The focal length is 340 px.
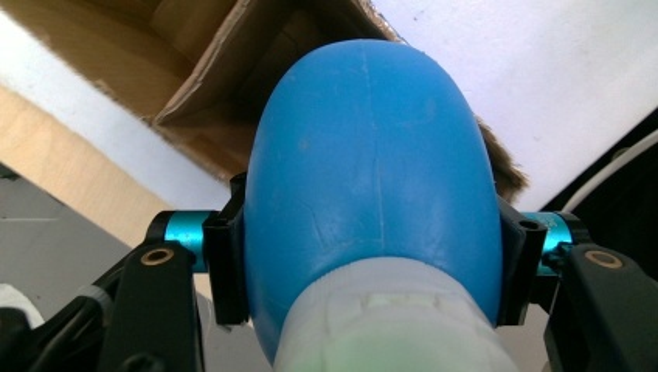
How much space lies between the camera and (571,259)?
71mm

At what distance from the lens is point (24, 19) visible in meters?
0.139

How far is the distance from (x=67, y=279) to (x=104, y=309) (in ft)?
5.009

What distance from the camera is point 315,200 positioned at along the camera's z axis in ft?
0.243

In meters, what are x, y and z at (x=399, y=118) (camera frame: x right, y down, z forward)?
(0.017, -0.016, 0.080)

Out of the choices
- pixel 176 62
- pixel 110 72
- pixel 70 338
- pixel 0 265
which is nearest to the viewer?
pixel 70 338

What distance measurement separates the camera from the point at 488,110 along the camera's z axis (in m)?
0.308

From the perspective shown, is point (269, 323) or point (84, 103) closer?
point (269, 323)

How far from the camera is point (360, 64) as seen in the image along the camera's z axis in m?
0.087

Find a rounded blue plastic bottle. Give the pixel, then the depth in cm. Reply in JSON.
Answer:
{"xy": [373, 179], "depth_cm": 7.5}

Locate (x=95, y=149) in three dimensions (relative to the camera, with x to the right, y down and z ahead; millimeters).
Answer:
(-237, -37, 339)

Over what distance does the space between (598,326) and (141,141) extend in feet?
1.187

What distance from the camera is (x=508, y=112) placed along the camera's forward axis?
309mm

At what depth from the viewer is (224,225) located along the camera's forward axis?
82mm

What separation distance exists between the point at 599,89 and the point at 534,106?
0.194 feet

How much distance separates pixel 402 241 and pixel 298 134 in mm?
34

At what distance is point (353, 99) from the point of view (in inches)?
3.21

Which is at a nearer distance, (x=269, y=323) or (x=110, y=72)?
(x=269, y=323)
